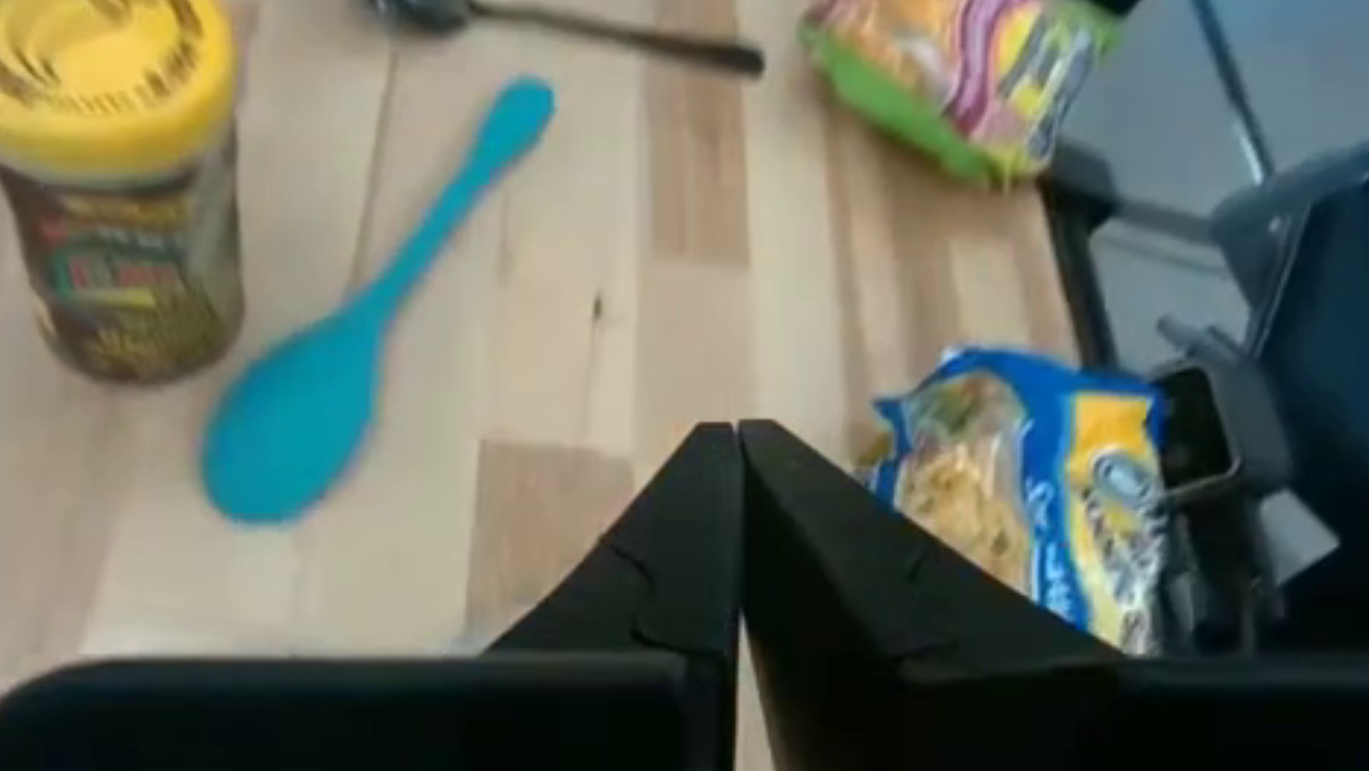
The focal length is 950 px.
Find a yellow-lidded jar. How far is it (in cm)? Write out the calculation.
Location: (83, 45)
Edge pixels: (9, 199), (230, 111)
Size in pixels = sqrt((230 - 9)**2 + (199 - 111)**2) = 238 px
Physical size ~ 4.3 cm
Depth = focal length * physical size / size in pixels = 950 * 4.3 / 238 = 17.2 cm
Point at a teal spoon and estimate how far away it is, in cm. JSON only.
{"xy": [291, 417], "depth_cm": 24.6}
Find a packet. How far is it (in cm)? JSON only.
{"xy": [1015, 467], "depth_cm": 27.3}
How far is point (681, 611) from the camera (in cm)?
6.4
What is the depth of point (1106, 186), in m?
0.42
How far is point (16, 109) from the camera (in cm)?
15.9
